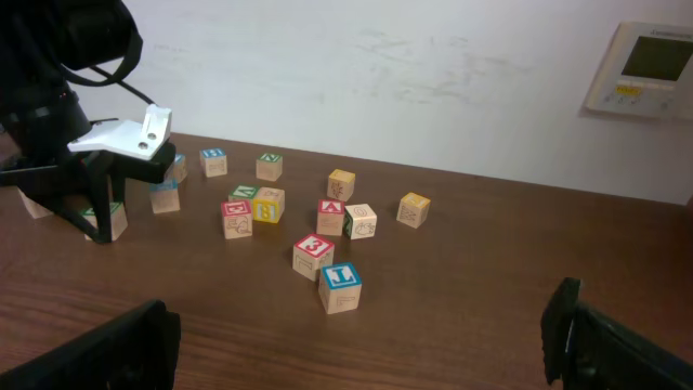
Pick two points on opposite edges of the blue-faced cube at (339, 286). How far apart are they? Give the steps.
Actual size ≈ 4.0 cm
Edge pixels: (335, 265), (345, 310)
Size in pixels = √((345 − 335)² + (310 − 265)²) = 46 px
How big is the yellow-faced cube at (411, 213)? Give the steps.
Actual size ≈ 4.1 cm
Edge pixels: (407, 225), (419, 195)
Size in pixels = √((419 − 407)² + (225 − 195)²) = 32 px
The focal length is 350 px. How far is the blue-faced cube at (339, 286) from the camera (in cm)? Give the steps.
Distance = focal length × actual size / size in pixels = 350 × 4.0 / 46 = 30.4 cm
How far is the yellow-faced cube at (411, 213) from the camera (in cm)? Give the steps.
Distance = focal length × actual size / size in pixels = 350 × 4.1 / 32 = 44.8 cm
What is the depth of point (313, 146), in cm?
62.9
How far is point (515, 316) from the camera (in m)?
0.338
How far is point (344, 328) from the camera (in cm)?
30.3
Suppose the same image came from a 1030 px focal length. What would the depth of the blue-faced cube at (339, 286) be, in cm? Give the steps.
Distance = focal length × actual size / size in pixels = 1030 × 4.0 / 46 = 89.6 cm
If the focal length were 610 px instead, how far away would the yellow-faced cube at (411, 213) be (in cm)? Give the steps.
Distance = focal length × actual size / size in pixels = 610 × 4.1 / 32 = 78.2 cm
